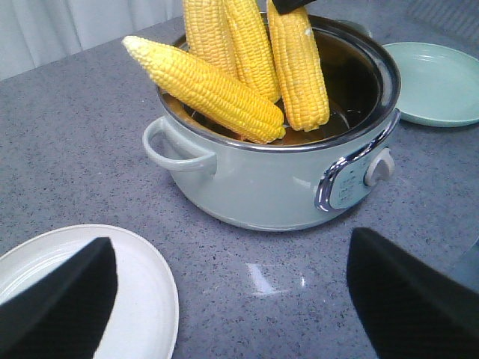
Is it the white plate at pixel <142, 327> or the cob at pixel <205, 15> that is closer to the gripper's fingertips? the white plate
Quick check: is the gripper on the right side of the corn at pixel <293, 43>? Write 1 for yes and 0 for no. 0
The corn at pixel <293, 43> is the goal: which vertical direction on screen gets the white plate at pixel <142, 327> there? up
